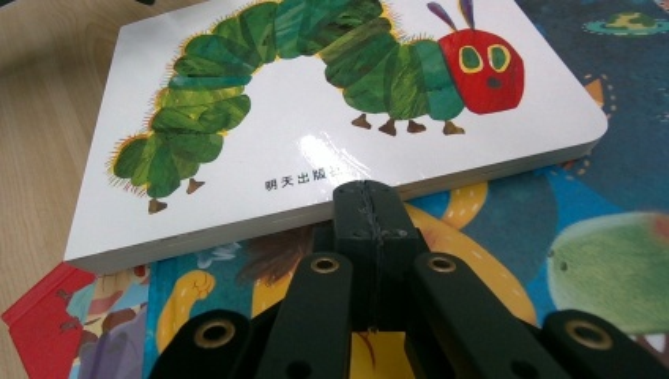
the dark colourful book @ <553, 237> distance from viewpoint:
0.101 m.
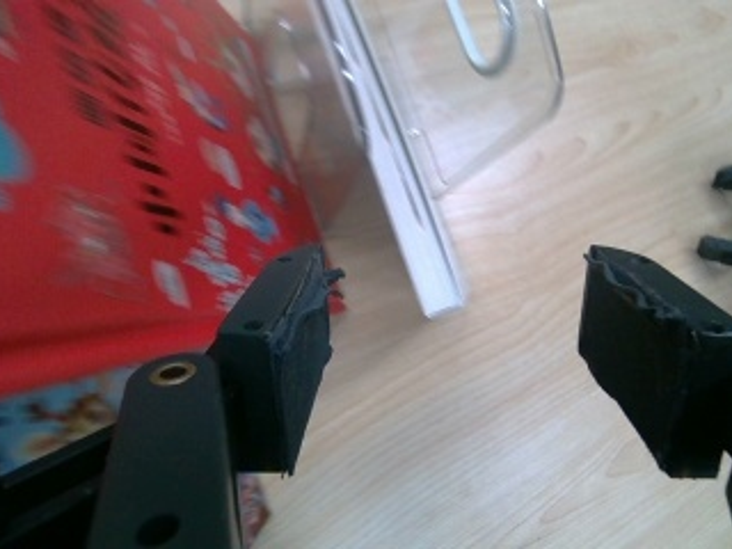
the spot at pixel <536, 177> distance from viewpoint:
0.353 m.
